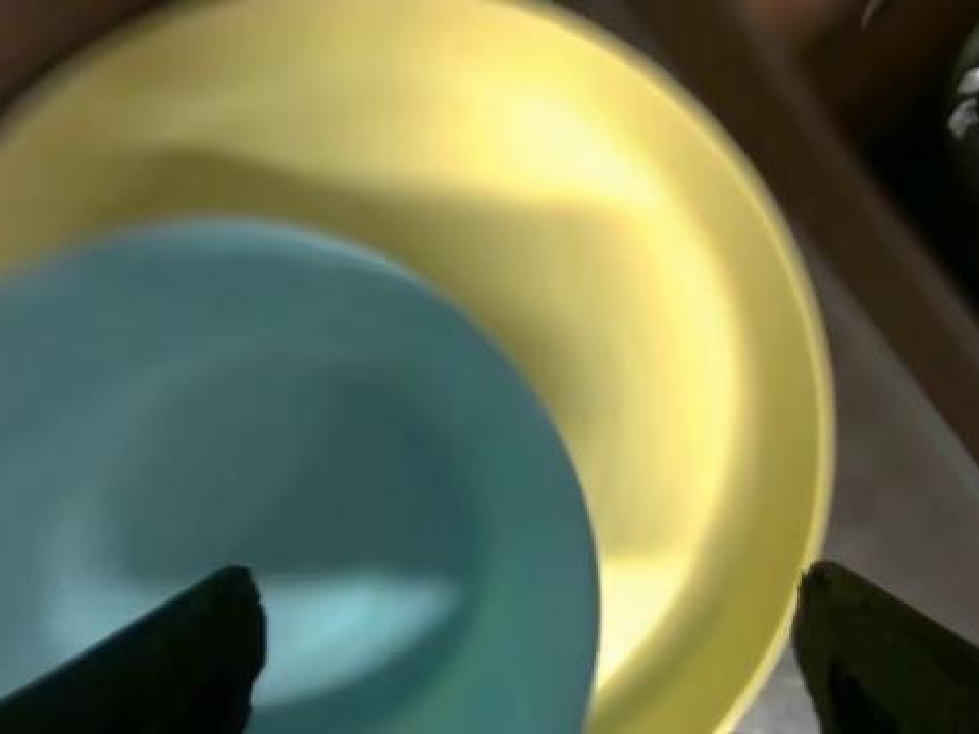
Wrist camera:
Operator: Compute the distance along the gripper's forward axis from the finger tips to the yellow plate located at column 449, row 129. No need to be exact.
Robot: 9 cm
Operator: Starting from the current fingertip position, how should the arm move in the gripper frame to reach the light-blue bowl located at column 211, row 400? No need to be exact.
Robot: 7 cm to the left, 0 cm up, 5 cm forward
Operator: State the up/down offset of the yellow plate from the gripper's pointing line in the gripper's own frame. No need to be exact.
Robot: 5 cm up
